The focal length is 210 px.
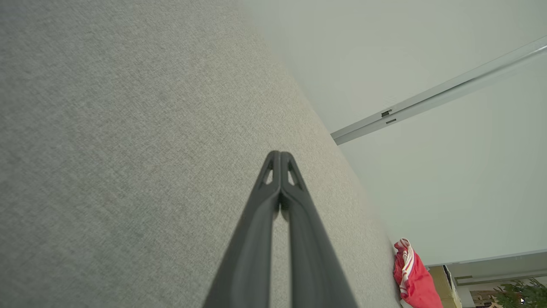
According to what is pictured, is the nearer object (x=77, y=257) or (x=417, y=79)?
(x=77, y=257)

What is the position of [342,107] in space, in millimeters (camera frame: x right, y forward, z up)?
(227, 686, 129)

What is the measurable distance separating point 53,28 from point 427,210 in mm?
1075

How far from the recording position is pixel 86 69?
5.08 inches

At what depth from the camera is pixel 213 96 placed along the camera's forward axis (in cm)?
20.8

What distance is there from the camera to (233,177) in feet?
0.627

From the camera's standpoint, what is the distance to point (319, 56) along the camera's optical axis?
614 millimetres

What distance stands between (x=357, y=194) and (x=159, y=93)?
0.416 metres

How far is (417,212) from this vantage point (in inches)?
32.75

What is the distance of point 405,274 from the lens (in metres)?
0.399

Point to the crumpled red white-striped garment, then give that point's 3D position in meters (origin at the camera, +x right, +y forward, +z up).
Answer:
(413, 276), at (0.286, 0.411, -0.267)

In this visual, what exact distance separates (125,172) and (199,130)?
6.7cm

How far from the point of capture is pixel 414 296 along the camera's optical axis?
0.390 metres

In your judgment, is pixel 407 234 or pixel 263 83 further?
pixel 407 234

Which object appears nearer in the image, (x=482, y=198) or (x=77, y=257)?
(x=77, y=257)

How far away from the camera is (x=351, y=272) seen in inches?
11.35

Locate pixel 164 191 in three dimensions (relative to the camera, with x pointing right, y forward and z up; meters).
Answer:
(-0.076, 0.143, -0.031)

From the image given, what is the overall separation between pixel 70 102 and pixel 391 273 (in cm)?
55.9
